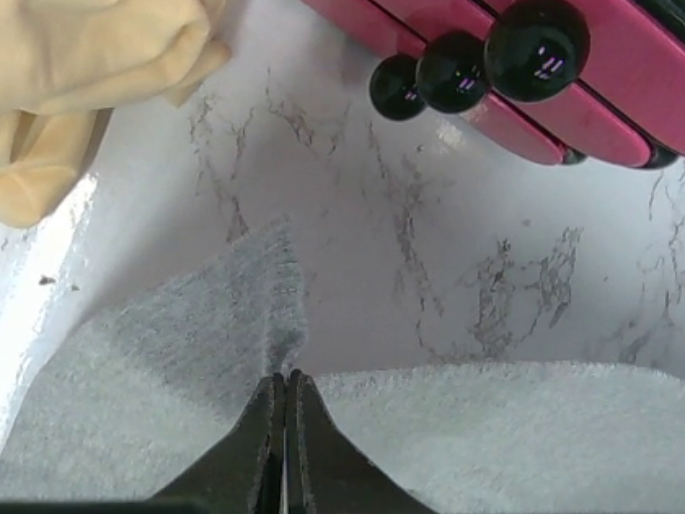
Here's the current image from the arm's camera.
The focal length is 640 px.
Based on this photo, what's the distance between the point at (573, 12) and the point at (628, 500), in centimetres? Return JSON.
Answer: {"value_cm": 30.7}
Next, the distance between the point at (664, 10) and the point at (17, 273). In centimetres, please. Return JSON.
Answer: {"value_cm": 29.5}
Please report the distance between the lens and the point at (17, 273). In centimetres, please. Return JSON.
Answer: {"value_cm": 31.5}
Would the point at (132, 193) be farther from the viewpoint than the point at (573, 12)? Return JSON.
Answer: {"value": true}
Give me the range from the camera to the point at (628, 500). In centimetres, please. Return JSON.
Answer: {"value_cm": 38.5}
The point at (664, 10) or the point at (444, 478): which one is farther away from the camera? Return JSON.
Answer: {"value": "point at (444, 478)"}
